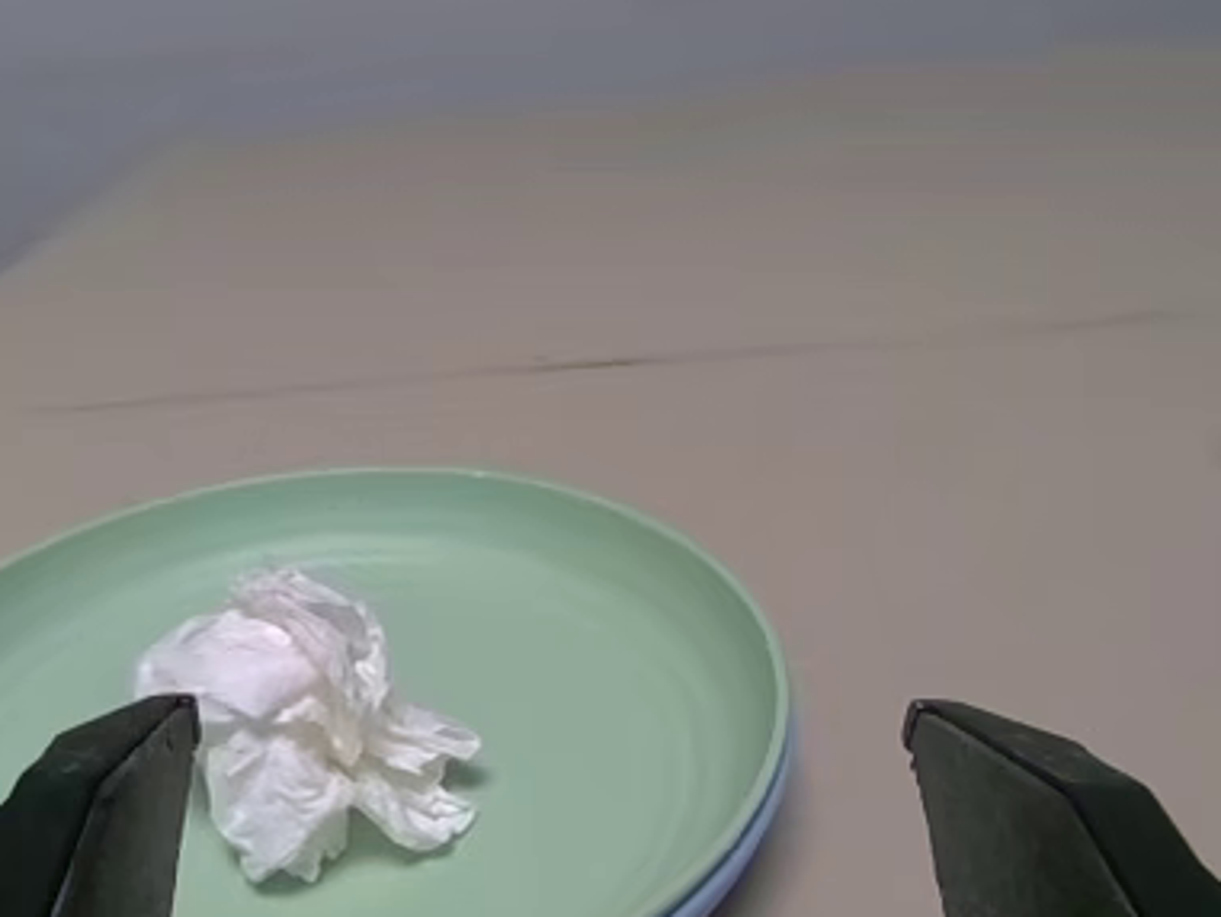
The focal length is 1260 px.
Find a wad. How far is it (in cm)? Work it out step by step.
Position in the image: (306, 758)
Edge pixels: (219, 610), (376, 826)
Size in the image = sqrt((376 - 219)^2 + (826 - 610)^2) = 267 px
Physical size ≈ 4.9 cm
Depth = focal length * physical size / size in the image = 1260 * 4.9 / 267 = 23.1 cm
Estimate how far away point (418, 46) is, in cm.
139.0
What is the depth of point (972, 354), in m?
0.438
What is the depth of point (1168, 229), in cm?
53.6
